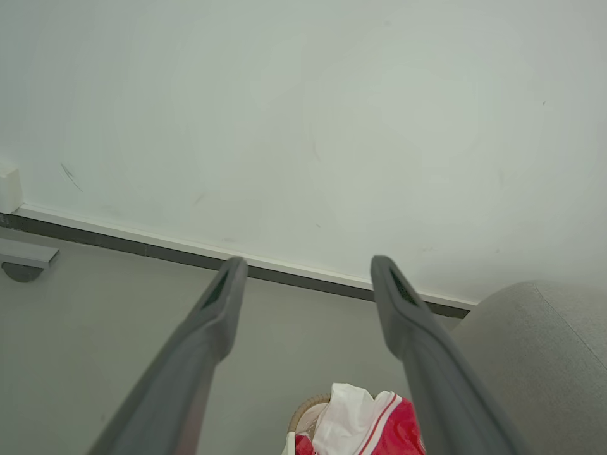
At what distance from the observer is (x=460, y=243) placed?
0.802m

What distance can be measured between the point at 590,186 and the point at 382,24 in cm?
63.6

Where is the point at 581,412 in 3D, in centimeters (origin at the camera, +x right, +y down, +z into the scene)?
(39.0, 26.0, 40.6)

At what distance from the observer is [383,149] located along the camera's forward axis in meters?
0.651

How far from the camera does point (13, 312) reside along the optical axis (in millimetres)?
543

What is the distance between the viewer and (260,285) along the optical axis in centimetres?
80.8

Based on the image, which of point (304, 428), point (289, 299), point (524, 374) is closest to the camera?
point (304, 428)

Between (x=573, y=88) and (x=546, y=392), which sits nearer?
(x=546, y=392)

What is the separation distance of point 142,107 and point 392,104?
47.4 cm

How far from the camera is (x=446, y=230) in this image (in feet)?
2.547

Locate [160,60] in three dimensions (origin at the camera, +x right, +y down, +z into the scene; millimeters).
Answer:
(-250, -292, 541)

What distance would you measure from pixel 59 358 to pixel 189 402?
0.627m

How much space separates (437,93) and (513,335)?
18.41 inches

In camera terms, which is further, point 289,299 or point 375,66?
point 289,299

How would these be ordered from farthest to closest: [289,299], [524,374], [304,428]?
[289,299], [524,374], [304,428]

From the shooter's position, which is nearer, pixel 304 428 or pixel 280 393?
pixel 304 428

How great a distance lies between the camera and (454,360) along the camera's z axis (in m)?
0.067

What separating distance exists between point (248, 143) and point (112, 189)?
32.0 centimetres

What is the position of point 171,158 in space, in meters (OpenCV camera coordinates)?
(-0.272, -0.143, 0.639)

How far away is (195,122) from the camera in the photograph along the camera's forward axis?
0.601 m

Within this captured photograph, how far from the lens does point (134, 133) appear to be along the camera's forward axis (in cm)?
60.8

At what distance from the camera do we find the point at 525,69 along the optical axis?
1.899 ft

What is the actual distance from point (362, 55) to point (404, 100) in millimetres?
116
